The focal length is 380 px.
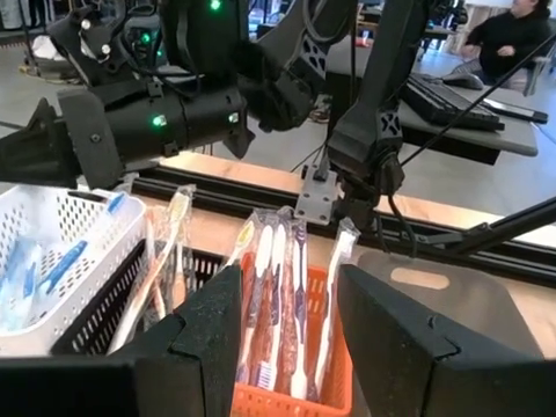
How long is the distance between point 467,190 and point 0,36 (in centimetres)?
563.9

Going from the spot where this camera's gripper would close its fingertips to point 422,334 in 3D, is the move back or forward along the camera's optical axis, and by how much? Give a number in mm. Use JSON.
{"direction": "back", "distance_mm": 42}

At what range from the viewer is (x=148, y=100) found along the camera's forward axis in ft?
0.842

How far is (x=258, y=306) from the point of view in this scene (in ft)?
1.145

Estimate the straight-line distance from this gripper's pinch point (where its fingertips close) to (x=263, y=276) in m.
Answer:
0.260

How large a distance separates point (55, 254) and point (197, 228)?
17.5cm

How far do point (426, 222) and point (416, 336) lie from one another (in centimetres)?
53.4

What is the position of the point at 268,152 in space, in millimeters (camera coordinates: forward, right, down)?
(2700, -77, -402)

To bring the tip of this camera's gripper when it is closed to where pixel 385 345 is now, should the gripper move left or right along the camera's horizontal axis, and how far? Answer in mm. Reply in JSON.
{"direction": "right", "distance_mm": 19}

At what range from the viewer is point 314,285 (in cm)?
38.4

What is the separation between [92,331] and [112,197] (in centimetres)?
14.6

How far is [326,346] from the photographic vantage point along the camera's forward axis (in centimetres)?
32.1

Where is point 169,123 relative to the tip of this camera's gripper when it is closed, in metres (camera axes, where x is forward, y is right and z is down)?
(0.155, -0.081, -0.081)

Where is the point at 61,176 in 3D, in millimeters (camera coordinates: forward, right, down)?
(235, -141, -21)

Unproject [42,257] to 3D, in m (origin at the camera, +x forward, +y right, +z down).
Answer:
(0.409, -0.270, 0.056)

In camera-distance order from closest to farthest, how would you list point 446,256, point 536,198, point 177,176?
point 446,256 → point 177,176 → point 536,198

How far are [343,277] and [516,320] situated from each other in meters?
0.304

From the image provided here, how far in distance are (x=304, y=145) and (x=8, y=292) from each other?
2.640 metres

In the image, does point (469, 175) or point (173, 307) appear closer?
point (173, 307)

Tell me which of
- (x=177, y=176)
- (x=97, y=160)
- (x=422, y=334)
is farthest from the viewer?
(x=177, y=176)

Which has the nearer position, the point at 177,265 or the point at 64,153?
the point at 64,153

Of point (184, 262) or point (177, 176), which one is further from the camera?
point (177, 176)

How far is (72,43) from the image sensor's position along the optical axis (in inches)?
9.28

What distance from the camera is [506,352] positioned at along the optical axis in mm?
62

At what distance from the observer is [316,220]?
52.3 centimetres

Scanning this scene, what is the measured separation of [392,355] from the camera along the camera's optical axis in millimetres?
74

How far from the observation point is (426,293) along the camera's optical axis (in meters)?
0.391
